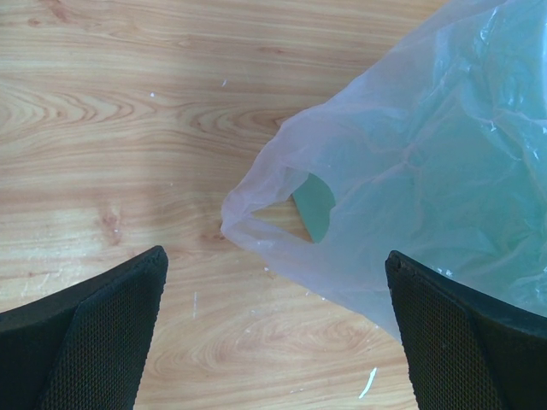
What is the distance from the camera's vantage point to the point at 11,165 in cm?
28.3

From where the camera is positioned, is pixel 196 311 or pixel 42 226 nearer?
pixel 42 226

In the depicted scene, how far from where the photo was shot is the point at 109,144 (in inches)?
11.99

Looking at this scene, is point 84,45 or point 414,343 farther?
point 84,45

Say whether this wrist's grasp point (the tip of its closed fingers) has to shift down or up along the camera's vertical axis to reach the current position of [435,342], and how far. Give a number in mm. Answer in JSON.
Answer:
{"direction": "down", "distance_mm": 18}

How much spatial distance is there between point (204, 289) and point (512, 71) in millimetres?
277

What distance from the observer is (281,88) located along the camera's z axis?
0.35m

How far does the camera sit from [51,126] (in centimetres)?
29.2

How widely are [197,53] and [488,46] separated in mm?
266

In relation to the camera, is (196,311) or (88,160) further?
(196,311)

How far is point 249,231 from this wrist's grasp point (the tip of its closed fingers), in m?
0.18

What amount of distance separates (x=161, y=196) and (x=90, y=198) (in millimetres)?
56

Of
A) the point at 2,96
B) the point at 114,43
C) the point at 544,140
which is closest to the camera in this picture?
the point at 544,140

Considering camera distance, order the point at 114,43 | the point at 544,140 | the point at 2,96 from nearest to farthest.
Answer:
the point at 544,140, the point at 2,96, the point at 114,43

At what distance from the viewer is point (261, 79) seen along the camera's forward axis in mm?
345

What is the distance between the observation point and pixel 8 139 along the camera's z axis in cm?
28.3

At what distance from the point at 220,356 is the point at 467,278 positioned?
25.0cm

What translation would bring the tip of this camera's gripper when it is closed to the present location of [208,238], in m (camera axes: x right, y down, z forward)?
(-0.058, 0.010, 0.177)

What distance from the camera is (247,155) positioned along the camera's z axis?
339mm

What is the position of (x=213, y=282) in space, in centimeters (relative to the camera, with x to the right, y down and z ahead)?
(-5.3, 6.9, 32.7)

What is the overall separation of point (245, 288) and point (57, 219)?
0.17 m

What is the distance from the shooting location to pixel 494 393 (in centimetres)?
7.4

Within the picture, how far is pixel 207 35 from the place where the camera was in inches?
13.05

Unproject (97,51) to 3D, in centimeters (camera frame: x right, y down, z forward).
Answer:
(-14.6, -12.6, 30.4)

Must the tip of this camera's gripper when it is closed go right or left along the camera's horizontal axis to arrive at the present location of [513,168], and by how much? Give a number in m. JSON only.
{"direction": "right", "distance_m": 0.073}

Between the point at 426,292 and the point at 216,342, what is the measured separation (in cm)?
25.7

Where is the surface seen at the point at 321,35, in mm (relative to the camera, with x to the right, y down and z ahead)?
(48, -168, 365)
